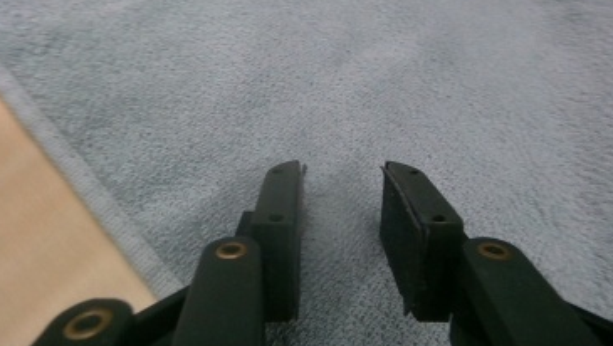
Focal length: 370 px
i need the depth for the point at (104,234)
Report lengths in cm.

9.6 cm.

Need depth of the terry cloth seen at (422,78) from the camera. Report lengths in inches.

7.1 in.

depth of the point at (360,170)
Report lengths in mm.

144 mm.

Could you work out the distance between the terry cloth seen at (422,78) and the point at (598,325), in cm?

13.9 cm.

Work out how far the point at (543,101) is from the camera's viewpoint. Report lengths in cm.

19.0 cm.

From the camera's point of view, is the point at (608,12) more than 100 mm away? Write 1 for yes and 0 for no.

1

